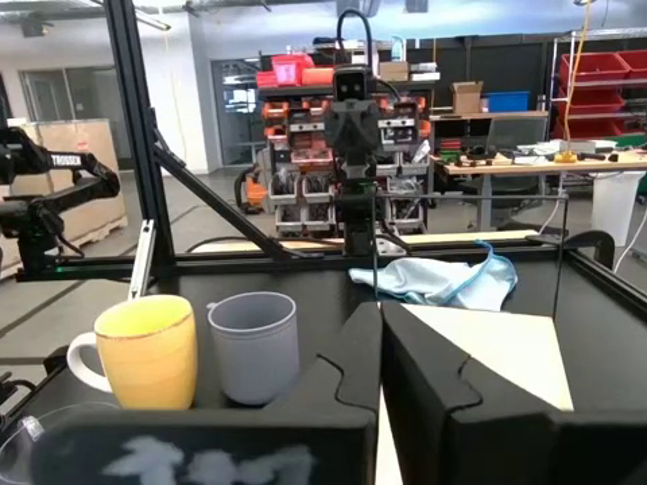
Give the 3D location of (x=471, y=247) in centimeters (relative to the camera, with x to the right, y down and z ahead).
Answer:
(26.7, 0.9, 78.5)

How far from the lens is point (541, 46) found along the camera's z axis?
3629mm

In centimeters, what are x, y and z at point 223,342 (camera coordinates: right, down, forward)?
(-9.2, 9.3, 40.6)

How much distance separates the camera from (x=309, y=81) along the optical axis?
7.410ft

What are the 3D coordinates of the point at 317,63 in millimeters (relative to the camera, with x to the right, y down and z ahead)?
(-35, -1100, 2709)

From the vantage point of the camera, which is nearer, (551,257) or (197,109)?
(551,257)

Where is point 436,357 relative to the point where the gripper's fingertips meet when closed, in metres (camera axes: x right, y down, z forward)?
(0.006, 0.001, -0.035)

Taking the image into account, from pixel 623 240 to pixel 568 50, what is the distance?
1797 millimetres

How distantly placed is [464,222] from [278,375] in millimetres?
2894

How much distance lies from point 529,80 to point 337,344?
426.6 centimetres

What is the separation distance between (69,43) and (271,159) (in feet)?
11.946

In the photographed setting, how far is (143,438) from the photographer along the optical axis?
0.036 meters

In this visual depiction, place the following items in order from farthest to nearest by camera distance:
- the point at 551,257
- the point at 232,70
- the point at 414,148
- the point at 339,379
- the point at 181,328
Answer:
the point at 232,70
the point at 414,148
the point at 551,257
the point at 181,328
the point at 339,379

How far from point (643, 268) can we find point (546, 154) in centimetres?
104.3

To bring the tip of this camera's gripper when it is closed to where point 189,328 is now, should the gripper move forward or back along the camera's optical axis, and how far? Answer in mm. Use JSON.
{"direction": "forward", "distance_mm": 298}

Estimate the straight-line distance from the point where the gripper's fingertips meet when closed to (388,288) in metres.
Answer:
0.543

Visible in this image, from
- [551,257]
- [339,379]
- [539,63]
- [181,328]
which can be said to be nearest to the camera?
[339,379]

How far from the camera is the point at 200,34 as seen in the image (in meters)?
4.683

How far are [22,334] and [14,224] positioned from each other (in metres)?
1.888

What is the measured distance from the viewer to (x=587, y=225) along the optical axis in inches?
118.43

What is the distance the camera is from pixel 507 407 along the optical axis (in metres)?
0.057

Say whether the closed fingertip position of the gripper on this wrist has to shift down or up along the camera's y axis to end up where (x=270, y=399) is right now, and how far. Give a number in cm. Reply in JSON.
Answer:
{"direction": "down", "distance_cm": 13.3}

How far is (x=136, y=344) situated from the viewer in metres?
0.373

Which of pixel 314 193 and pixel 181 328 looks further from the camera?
pixel 314 193

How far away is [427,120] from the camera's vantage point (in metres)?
2.144

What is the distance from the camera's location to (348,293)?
0.666 meters

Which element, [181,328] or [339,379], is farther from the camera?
[181,328]
